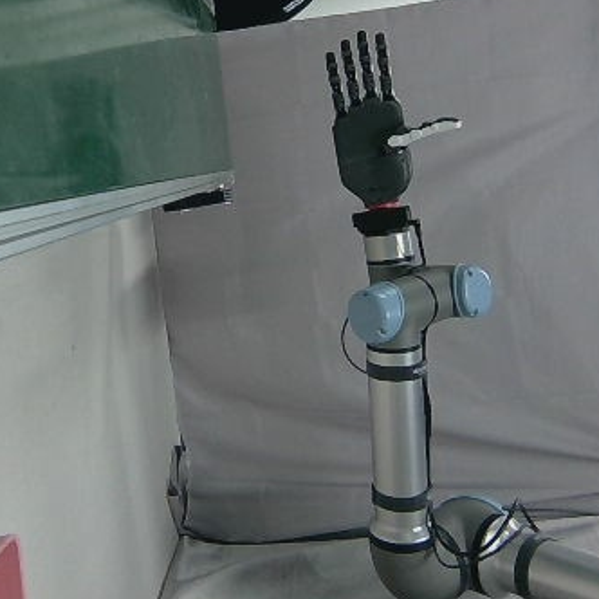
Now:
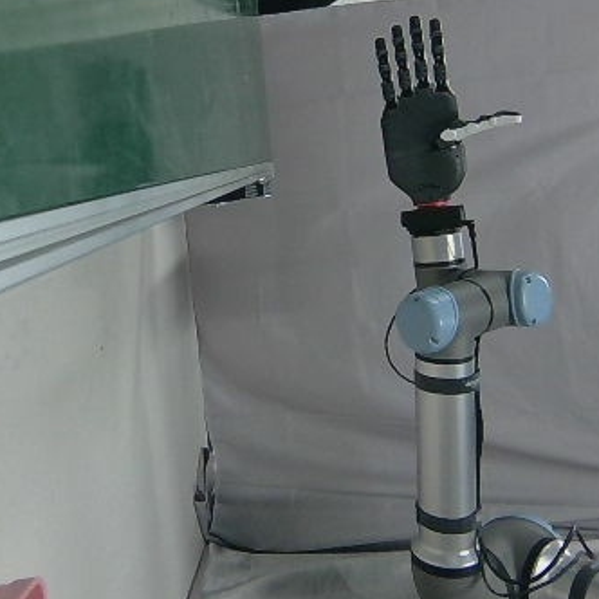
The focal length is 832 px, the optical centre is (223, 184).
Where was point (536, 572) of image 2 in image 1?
[483, 545]
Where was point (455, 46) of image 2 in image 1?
[400, 58]
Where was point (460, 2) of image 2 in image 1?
[408, 16]
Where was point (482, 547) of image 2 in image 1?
[434, 523]
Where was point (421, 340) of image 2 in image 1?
[370, 331]
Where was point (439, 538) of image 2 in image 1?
[393, 516]
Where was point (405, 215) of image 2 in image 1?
[356, 217]
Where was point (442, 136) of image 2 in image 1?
[389, 142]
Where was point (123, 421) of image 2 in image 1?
[95, 416]
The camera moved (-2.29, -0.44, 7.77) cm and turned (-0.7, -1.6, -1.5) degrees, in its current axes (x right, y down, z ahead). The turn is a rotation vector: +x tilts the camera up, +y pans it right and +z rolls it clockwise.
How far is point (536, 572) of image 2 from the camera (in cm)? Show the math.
Match in image 1: (483, 545)
Lens distortion: small
Without the rotation = (483, 545) rotated by (0.7, 1.6, 1.5) degrees = (498, 543)
Shift in x = 498 - 536 = -38 px
Pixels from centre = 498 - 223 = 275 px
Depth = (focal length × move right - pixels from centre × move ahead) / shift = (832 × (-2.29) - 275 × 7.77) / (-38) = (-1905.28 - 2136.75) / (-38) = -4042.03 / (-38) = 106.4 cm
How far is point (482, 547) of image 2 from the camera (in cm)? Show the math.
Match in image 1: (434, 523)
Lens distortion: small
Without the rotation = (434, 523) rotated by (0.7, 1.6, 1.5) degrees = (449, 519)
Shift in x = 449 - 482 = -33 px
Pixels from centre = 449 - 223 = 226 px
Depth = (focal length × move right - pixels from centre × move ahead) / shift = (832 × (-2.29) - 226 × 7.77) / (-33) = (-1905.28 - 1756.02) / (-33) = -3661.3 / (-33) = 110.9 cm
